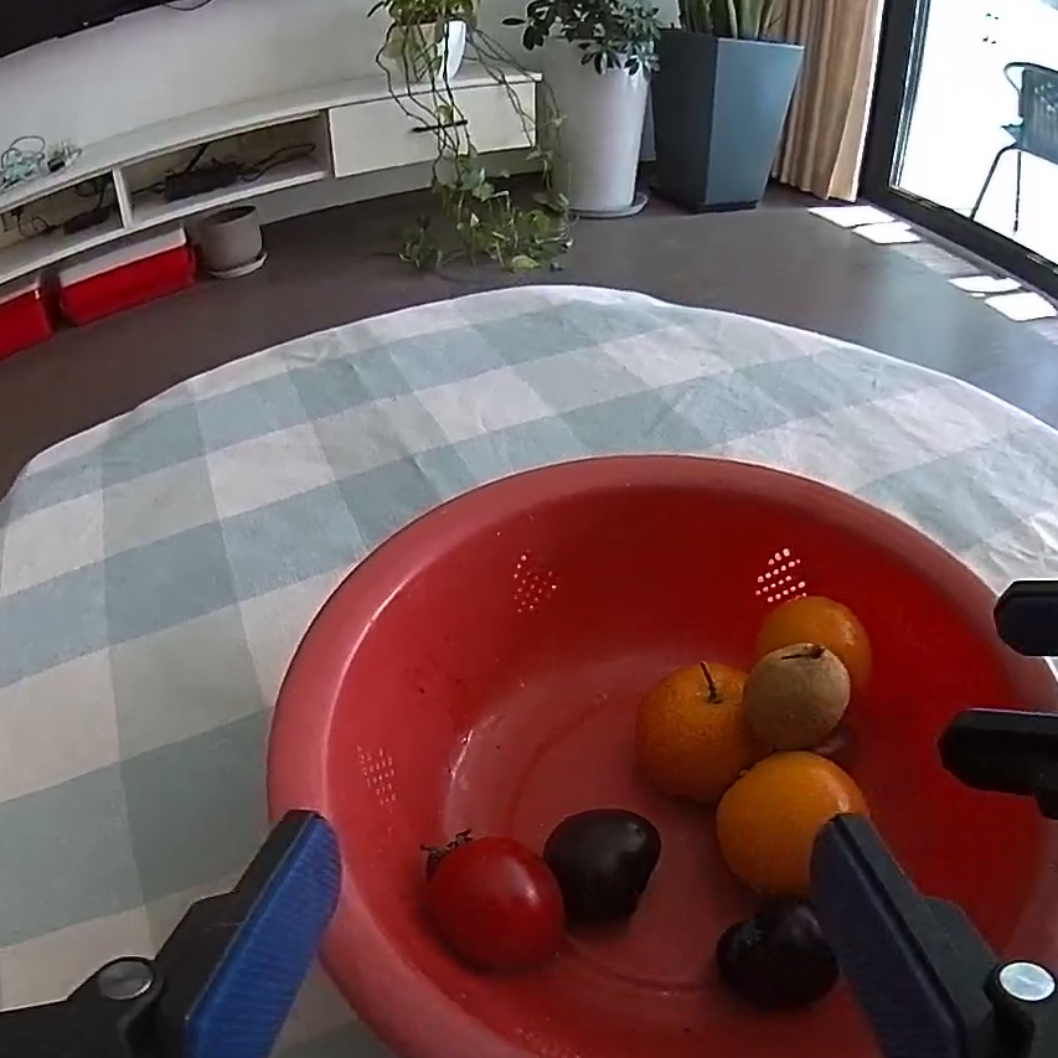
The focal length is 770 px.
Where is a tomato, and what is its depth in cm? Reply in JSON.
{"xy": [495, 903], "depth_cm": 16.2}
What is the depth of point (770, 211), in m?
2.022
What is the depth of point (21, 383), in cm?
134.1
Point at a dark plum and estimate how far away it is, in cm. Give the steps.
Location: (604, 862)
Edge pixels: (587, 811), (628, 917)
Span in pixels = √((628 - 587)² + (917 - 811)²) = 114 px
Physical span ≈ 2.9 cm
Depth = focal length × physical span / span in pixels = 770 × 2.9 / 114 = 19.6 cm
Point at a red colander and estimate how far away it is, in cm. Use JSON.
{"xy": [400, 1021], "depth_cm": 11.7}
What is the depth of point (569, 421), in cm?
34.7
